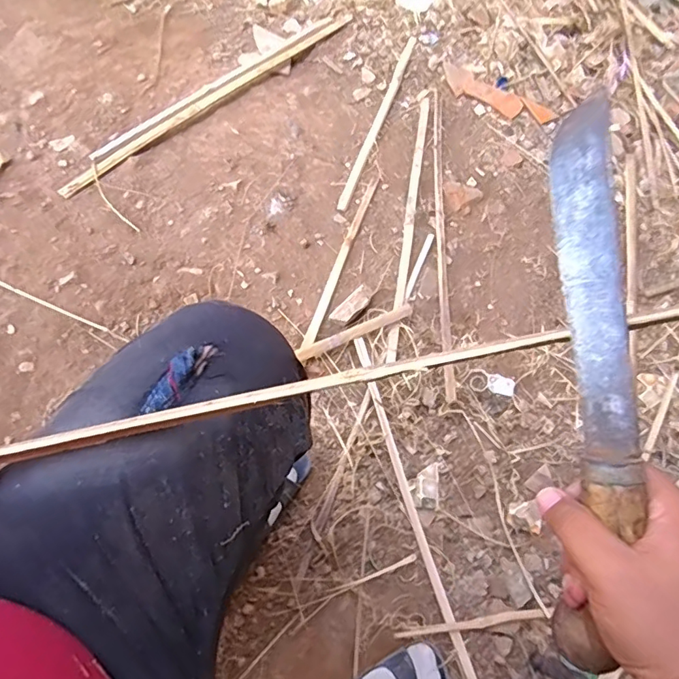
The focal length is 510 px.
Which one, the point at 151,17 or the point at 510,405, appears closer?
the point at 510,405

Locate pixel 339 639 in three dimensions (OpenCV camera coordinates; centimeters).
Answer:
(0.0, 41.3, 69.6)

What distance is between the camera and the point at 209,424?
37.1 centimetres

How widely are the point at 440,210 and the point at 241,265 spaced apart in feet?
1.46

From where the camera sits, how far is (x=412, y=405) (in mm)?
849

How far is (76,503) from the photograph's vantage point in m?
0.36

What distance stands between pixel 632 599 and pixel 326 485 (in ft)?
1.85

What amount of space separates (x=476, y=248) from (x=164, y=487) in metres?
0.87

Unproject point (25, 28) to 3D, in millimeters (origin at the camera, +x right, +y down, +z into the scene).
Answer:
(-850, -841, 1366)

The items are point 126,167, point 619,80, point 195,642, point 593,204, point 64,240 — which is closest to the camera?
point 593,204

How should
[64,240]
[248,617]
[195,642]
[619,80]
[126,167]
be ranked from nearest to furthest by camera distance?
[195,642], [248,617], [64,240], [126,167], [619,80]

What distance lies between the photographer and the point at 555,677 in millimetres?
680

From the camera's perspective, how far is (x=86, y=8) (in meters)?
1.42

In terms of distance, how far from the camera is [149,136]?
113.5 centimetres

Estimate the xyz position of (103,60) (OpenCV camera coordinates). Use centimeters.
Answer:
(-61.0, -72.1, 130.5)

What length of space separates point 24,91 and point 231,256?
724 mm

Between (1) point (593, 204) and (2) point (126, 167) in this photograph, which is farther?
(2) point (126, 167)

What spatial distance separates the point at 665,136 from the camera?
1.25m

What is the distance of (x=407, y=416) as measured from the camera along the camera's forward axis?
0.84m

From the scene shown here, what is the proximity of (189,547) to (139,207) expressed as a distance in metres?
0.85

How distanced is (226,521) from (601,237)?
0.33 meters

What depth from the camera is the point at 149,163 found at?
1.10 m

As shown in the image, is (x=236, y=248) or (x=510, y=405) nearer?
(x=510, y=405)
